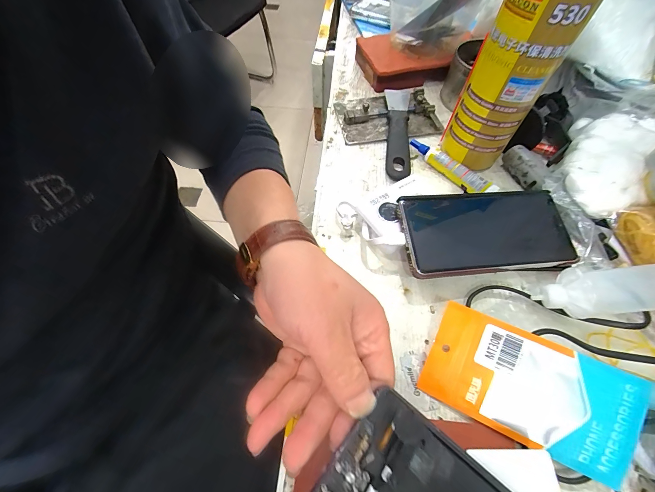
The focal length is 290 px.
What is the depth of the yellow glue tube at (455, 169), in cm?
33.1
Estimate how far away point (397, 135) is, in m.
0.353
